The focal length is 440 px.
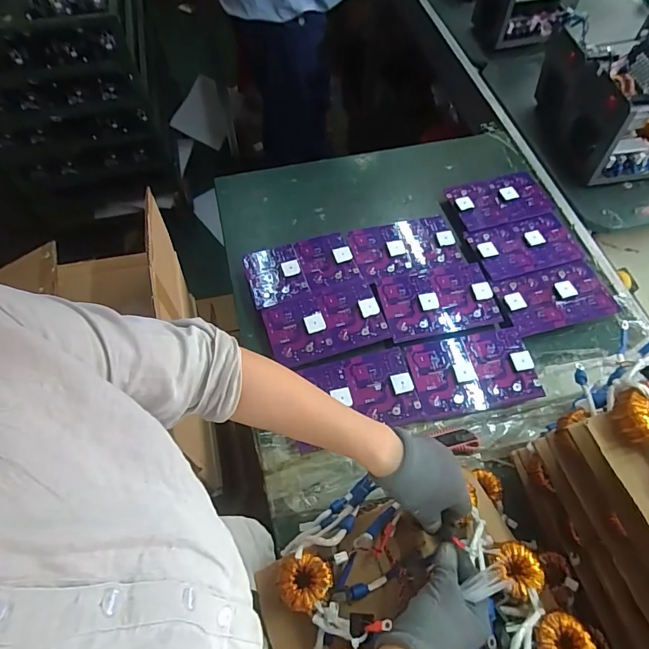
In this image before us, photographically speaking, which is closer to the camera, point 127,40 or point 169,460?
point 169,460

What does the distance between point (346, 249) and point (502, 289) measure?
294mm

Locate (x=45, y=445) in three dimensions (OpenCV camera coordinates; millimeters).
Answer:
(-164, 71, 256)

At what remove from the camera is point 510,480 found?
2.157 ft

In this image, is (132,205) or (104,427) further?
(132,205)

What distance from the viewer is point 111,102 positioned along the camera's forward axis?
4.451 feet

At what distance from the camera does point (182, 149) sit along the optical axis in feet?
6.138

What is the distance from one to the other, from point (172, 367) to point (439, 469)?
0.289 metres

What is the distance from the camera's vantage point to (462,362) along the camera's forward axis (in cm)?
71.4

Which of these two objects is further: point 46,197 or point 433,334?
point 46,197

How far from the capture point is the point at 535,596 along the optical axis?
473 millimetres

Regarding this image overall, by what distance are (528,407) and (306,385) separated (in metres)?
0.435

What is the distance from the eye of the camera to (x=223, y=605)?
348mm

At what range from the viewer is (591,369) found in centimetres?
74.0

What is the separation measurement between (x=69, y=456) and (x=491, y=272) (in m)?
0.736

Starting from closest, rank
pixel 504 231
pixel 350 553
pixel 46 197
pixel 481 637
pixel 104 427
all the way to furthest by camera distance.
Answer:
1. pixel 104 427
2. pixel 481 637
3. pixel 350 553
4. pixel 504 231
5. pixel 46 197

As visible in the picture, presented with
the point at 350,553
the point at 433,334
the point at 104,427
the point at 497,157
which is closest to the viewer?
the point at 104,427

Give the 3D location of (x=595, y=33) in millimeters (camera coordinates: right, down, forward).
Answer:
(852, -914, 1371)

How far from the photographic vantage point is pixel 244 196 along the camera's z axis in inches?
35.89

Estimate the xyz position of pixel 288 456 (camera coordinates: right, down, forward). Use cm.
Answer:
(-5.4, 20.2, 66.9)

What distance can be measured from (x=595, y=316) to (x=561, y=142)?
0.494m

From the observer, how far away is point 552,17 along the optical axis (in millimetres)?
1151

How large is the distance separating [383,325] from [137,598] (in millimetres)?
561
